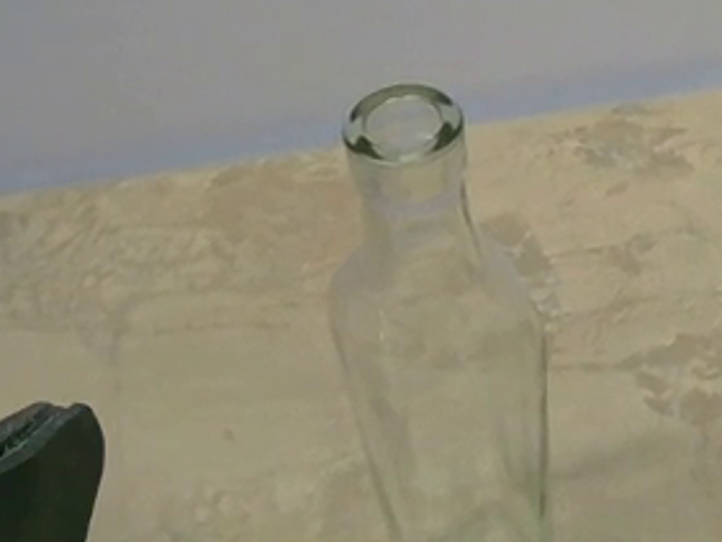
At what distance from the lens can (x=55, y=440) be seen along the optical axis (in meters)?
0.14

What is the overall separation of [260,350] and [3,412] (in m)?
0.13

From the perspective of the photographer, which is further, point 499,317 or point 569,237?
point 569,237

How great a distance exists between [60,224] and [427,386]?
0.38 meters

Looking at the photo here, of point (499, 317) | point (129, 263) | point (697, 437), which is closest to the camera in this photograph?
point (499, 317)

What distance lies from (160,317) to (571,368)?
213 millimetres

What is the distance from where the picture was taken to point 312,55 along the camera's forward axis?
1.989ft

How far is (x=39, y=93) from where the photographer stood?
2.031ft

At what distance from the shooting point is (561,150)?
617 millimetres

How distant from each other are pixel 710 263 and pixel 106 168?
34.9cm

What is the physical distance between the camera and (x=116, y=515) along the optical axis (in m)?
0.51

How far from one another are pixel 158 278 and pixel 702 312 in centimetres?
28.4

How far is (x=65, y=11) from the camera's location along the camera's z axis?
0.58 metres

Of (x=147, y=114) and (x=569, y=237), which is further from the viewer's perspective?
(x=147, y=114)

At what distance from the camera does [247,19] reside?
1.926ft

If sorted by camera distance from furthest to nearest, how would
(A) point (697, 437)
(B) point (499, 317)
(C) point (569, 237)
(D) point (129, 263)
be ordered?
(D) point (129, 263), (C) point (569, 237), (A) point (697, 437), (B) point (499, 317)

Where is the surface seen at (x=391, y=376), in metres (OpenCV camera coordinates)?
(0.010, 0.029, 0.313)

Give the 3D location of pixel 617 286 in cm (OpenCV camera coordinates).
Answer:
(13.1, 0.8, 54.8)

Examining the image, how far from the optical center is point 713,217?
1.858ft

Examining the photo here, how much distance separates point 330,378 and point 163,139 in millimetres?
193

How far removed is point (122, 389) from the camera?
55.9cm

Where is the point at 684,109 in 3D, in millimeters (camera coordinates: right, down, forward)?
(188, -94, 622)
